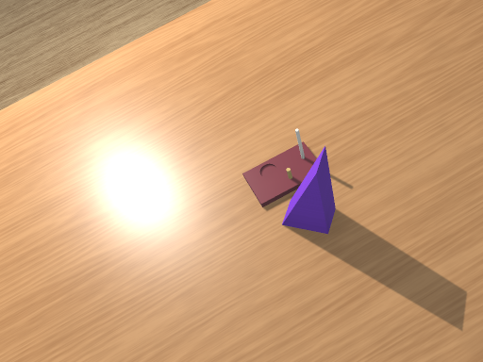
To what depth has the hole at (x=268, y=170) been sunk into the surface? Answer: ~0.3 cm
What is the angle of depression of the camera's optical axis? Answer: ~52°
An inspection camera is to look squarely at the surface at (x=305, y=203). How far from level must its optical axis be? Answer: ~0°
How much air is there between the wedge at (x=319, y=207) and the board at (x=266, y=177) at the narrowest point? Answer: ~1.3 cm
